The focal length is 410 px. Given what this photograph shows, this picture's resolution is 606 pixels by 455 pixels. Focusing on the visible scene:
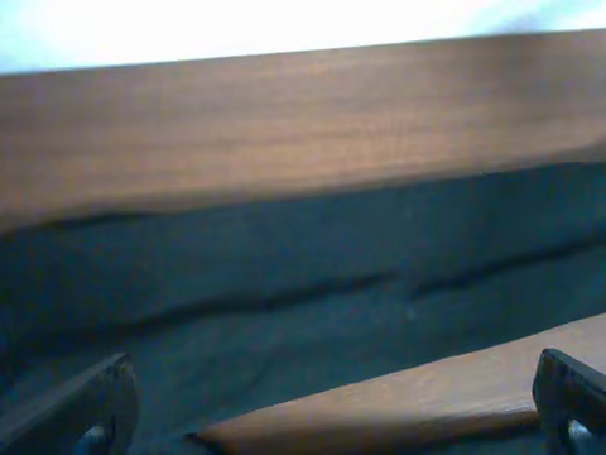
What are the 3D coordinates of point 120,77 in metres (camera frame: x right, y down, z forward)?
(-0.190, -0.157, 0.445)

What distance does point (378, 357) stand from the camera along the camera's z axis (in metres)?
0.347

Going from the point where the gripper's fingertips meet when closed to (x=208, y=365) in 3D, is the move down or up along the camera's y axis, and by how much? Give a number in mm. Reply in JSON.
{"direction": "down", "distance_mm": 73}

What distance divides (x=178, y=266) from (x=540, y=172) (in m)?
0.356

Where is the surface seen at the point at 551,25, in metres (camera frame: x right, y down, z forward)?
(0.287, -0.234, 0.447)

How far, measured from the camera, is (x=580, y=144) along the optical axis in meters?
0.414

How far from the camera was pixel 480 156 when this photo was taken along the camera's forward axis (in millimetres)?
413

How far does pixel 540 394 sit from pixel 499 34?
47.8 cm

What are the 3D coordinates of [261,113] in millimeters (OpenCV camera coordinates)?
(-42, -118, 430)

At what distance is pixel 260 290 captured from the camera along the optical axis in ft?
1.171

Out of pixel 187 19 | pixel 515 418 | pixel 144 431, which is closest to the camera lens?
pixel 144 431

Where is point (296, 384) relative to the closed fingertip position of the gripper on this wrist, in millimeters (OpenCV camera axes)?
(-13, 93, 237)

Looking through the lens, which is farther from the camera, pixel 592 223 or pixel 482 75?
pixel 482 75

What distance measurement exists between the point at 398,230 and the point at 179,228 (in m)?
0.197

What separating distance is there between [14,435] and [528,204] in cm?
41.6

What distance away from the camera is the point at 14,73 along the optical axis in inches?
17.70

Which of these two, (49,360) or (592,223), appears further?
(592,223)

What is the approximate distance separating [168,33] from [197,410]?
350 millimetres

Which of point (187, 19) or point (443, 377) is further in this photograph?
point (187, 19)

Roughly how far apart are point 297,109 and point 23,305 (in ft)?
0.977

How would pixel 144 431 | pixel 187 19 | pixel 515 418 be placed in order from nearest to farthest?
pixel 144 431, pixel 515 418, pixel 187 19

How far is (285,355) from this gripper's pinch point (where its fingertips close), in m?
0.252

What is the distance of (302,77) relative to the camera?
44.0 cm

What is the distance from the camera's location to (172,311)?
0.345 metres

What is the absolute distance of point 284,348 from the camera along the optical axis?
13.29 inches

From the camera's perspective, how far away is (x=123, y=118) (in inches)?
17.01

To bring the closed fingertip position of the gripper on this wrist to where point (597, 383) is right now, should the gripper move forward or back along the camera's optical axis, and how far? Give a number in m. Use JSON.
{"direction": "back", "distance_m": 0.025}
